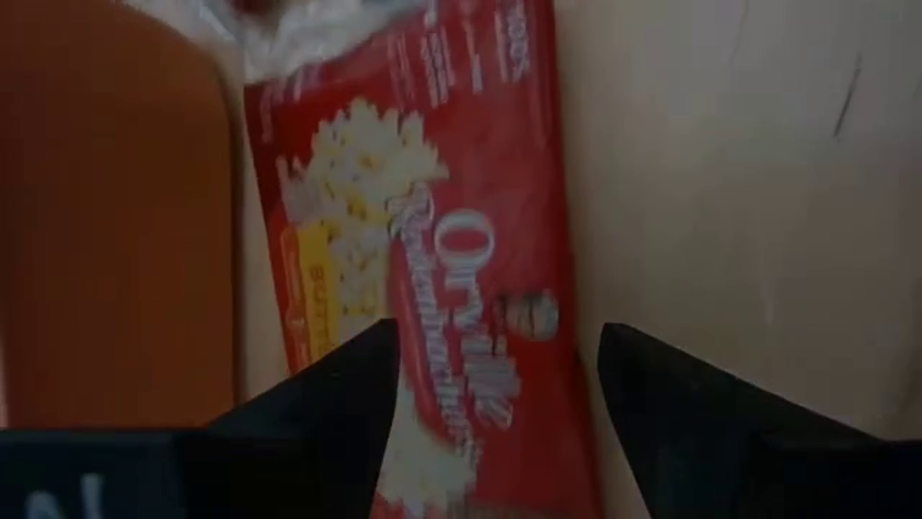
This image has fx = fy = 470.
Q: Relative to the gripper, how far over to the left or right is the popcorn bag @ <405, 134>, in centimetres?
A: My estimate is 2.7 cm left.
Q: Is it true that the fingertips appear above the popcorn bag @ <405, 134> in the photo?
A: No.
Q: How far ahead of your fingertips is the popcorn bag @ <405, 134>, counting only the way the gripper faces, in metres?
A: That'd be 0.038 m.
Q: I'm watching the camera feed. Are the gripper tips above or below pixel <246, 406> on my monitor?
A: In the picture, the gripper tips are above pixel <246, 406>.
